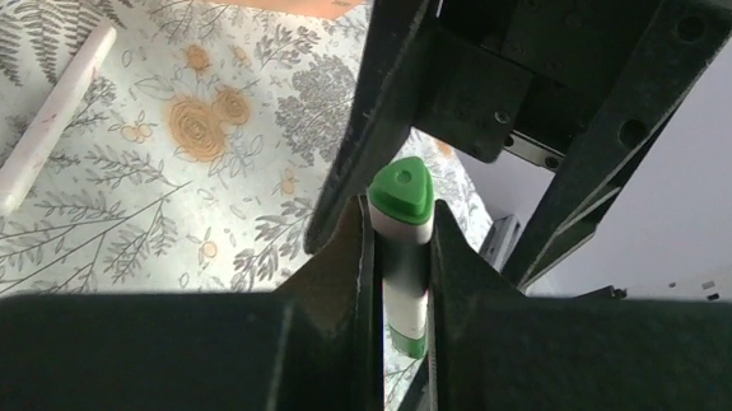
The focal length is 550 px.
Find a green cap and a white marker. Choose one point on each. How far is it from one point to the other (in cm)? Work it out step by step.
Green cap: at (401, 187), depth ≈ 11.3 cm
White marker: at (8, 190), depth ≈ 22.3 cm
Difference in the image plane ≈ 16.5 cm
Depth difference = 22.3 − 11.3 = 11.0 cm
Total distance = √(difference in the image plane² + depth difference²) = √(16.5² + 11.0²) = 19.8 cm
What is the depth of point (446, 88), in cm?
21.1
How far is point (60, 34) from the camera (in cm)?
28.6
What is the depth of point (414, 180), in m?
0.12
